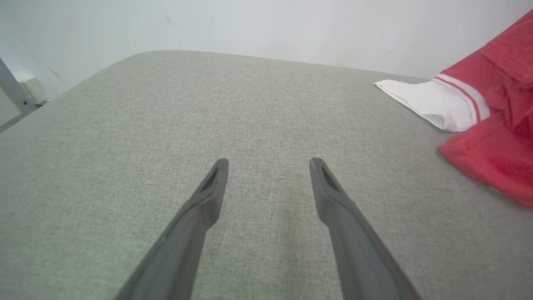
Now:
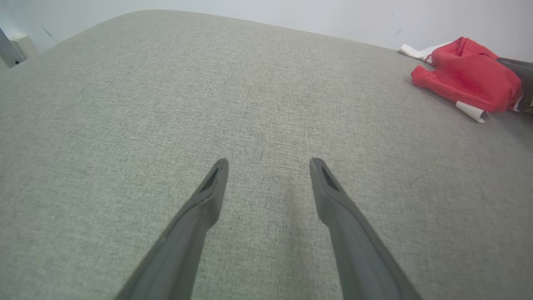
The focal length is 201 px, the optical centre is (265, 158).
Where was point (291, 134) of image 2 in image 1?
[294, 168]
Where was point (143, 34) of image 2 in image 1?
[150, 78]
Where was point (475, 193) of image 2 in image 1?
[472, 213]
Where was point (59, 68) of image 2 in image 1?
[74, 116]
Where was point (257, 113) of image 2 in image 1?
[262, 150]
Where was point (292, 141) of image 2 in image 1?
[296, 176]
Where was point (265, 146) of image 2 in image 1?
[272, 182]
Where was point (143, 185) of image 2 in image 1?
[161, 228]
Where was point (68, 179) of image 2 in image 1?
[91, 226]
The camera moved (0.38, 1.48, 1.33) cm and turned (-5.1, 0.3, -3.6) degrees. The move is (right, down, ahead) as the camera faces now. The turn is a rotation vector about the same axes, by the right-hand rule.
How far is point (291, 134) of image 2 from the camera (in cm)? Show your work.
Match in image 1: (294, 168)
Lens distortion: small
Corrected for the turn = (294, 168) rotated by (5.1, -0.3, 3.6) degrees = (293, 152)
Parallax in y = 152 - 134 = 18 px
Pixels from centre = 152 - 158 = -6 px
Depth = (focal length * move down - pixels from centre * move ahead) / parallax = (201 * 1.48 - (-6) * 1.33) / 18 = (297.48 - (-7.98)) / 18 = 305.46 / 18 = 17.0 cm
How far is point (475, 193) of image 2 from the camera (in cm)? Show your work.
Match in image 1: (472, 213)
Lens distortion: too large to triangulate
Depth by eye ~ 15.2 cm
